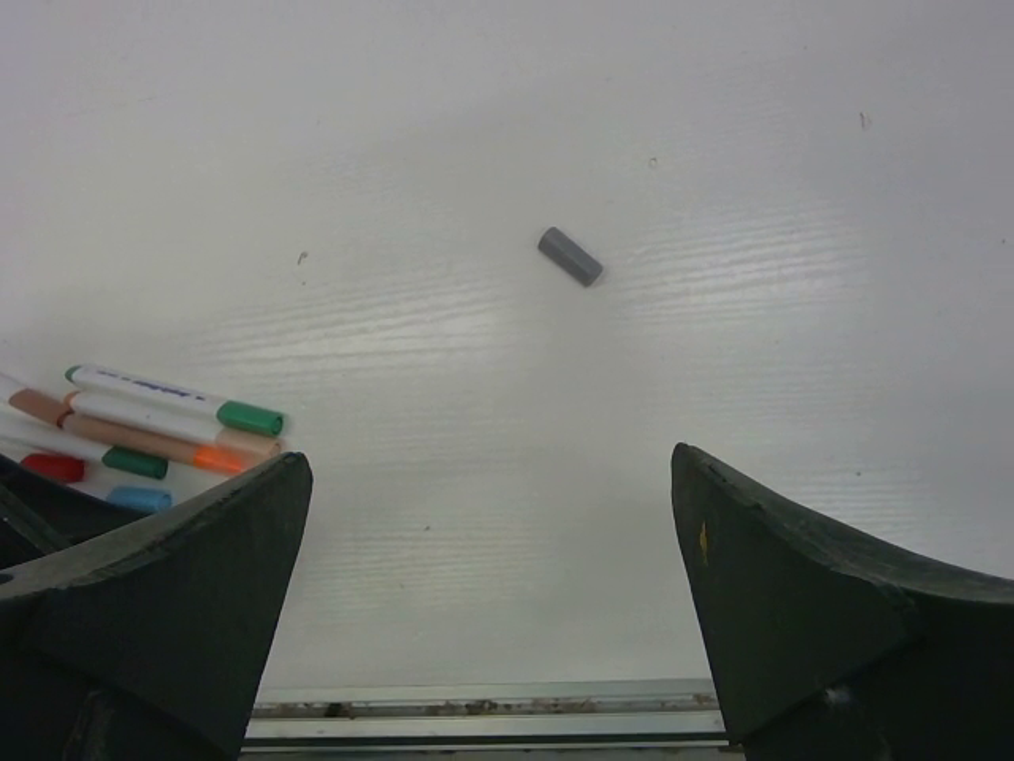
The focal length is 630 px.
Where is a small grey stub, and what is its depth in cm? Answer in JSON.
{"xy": [569, 256], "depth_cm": 28.6}
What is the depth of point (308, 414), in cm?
31.5
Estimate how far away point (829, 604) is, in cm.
7.5
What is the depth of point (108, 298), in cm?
33.2
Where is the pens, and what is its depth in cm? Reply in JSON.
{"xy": [159, 420], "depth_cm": 31.8}
